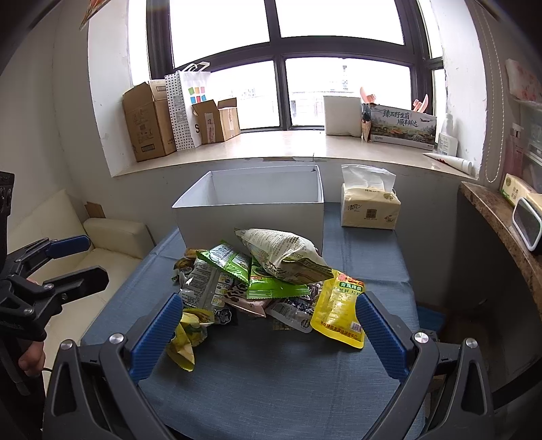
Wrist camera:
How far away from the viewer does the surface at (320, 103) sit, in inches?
~35.2 in.
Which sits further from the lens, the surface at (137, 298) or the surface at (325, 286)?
The surface at (137, 298).
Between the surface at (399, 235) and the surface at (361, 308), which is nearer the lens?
The surface at (361, 308).
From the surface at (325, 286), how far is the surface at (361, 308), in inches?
~8.2 in.
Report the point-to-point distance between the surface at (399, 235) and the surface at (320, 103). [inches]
~30.1 in.
